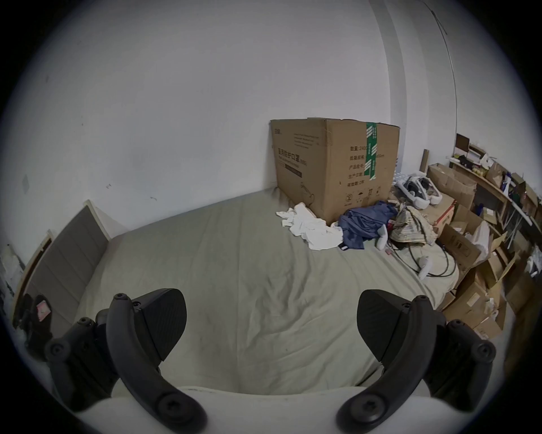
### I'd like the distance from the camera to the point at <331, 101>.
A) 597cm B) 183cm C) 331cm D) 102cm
D

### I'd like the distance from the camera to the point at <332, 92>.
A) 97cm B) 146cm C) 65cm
A

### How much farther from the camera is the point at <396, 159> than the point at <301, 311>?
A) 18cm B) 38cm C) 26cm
C

